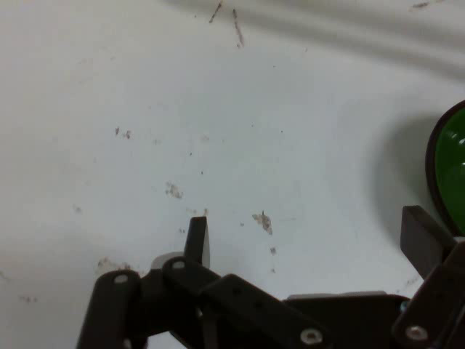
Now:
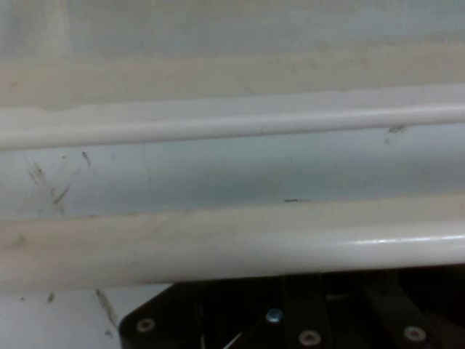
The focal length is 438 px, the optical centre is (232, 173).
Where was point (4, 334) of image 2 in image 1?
[194, 30]
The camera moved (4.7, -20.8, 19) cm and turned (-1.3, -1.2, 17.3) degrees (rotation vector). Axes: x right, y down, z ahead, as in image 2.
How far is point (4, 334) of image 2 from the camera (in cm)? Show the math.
Match in image 1: (194, 30)
Lens distortion: small
With the camera's turn undone = (194, 30) rotated by (1.3, 1.2, -17.3) degrees = (160, 36)
Shift in y = 36 − 334 = -298 px
Pixels from centre = 36 − 173 = -137 px
Depth = (focal length × move down − pixels from centre × move ahead) ÷ shift = (438 × (-20.8) − (-137) × 19) ÷ (-298) = (-9110.4 − (-2603)) ÷ (-298) = -6507.4 ÷ (-298) = 21.8 cm
